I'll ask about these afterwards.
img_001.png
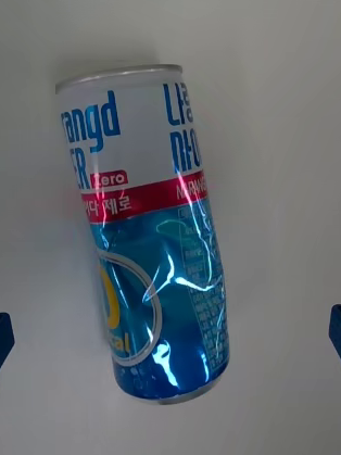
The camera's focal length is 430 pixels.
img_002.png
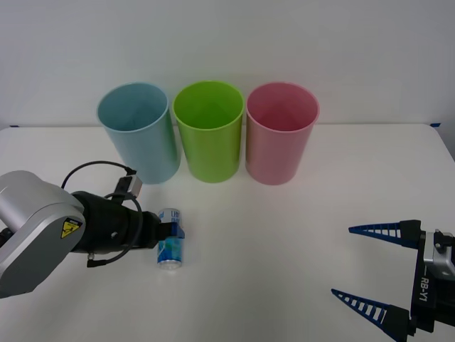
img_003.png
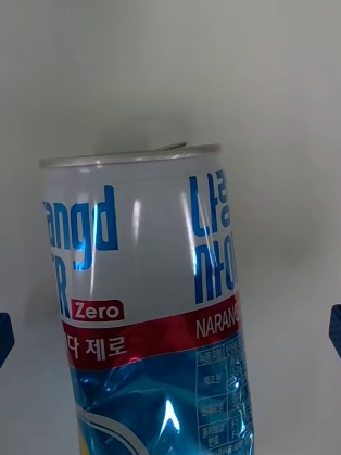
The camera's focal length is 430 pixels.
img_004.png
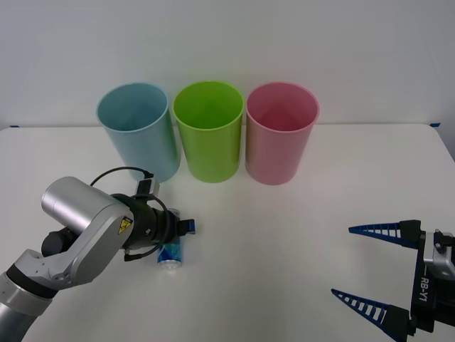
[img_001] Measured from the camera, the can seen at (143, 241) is 160 mm away.
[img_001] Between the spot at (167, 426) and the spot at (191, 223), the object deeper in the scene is the spot at (167, 426).
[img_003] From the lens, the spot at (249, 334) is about 168 mm away.
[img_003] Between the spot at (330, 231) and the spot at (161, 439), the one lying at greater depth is the spot at (330, 231).
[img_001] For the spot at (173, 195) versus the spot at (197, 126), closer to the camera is the spot at (173, 195).
